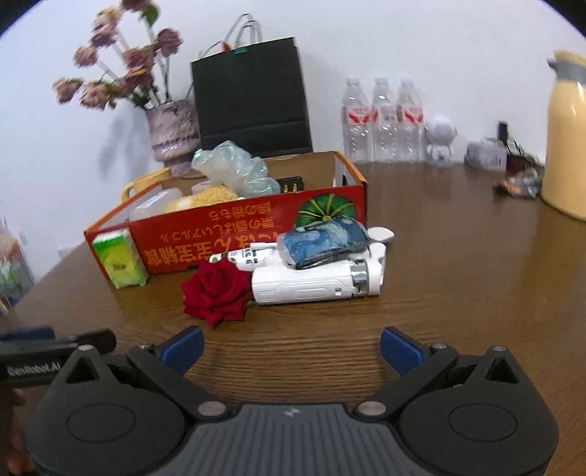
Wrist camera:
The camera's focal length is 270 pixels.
How far into the scene is the white figurine @ 440,137, counting from the camera, in m?
Answer: 0.554m
What's the range from the camera to the small tube @ 244,255, in m?
Answer: 0.247m
Between the red cardboard box @ 220,227 and point 275,159, what's the distance, in m?
Answer: 0.235m
Would you say the blue-patterned packet @ 322,244 is behind the green tissue pack @ 121,262, depth-wise, from the camera's view? (Y/N)
Answer: N
How far into the scene is the red cardboard box @ 220,227, counting from the camera, in m?
Answer: 0.256m
Quick one: depth of point 275,159, in m?
Answer: 0.439m
Find the depth of point 372,175. Report lengths in m.
Answer: 0.530m
How far back from point 327,334 is point 237,153 along the optical axis, in m?
Answer: 0.131m
